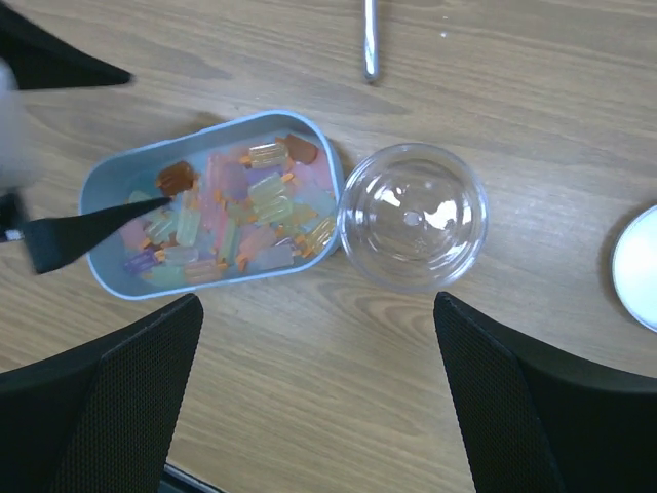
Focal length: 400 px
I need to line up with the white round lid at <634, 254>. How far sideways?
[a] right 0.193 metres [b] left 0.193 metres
a
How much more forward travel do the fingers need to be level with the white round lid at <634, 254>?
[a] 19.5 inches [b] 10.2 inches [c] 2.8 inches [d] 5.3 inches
c
